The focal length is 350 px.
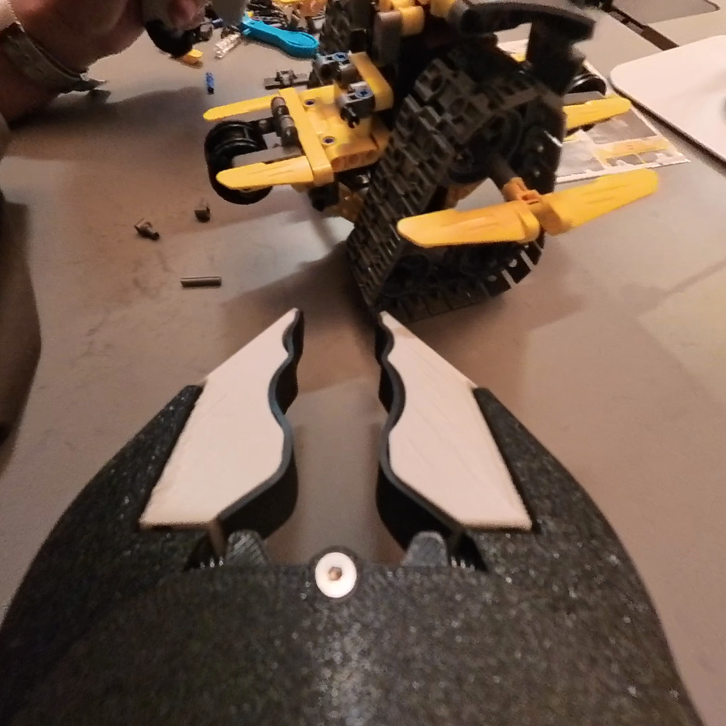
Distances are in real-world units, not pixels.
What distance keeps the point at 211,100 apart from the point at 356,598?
14.64 inches

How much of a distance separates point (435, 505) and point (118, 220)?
10.55 inches

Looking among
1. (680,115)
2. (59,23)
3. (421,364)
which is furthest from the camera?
(680,115)

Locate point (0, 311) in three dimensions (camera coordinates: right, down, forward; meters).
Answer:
(-0.198, -0.028, 0.181)

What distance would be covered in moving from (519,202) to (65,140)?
34.2 cm

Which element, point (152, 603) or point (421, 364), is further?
point (421, 364)

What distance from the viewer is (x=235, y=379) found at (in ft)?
0.311

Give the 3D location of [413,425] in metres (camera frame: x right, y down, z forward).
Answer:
(0.011, 0.015, 0.084)

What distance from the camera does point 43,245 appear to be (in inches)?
8.43

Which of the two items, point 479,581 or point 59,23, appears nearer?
point 479,581

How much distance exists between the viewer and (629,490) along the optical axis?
0.168 metres

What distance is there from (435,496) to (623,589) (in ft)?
0.098

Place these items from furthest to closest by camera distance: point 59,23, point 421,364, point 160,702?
1. point 59,23
2. point 421,364
3. point 160,702

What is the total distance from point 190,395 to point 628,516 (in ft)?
0.605

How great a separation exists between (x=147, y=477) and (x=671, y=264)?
290mm

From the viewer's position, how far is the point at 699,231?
0.237m

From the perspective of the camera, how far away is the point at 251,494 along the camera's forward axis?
6.7 centimetres

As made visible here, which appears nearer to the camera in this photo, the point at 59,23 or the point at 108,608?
the point at 108,608

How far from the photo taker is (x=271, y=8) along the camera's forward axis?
1.149 ft

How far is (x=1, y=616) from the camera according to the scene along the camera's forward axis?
0.135m

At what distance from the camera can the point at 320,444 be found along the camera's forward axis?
17.0 cm

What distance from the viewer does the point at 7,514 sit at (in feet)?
0.493

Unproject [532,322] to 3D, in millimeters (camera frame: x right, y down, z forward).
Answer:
(94, -23, 204)
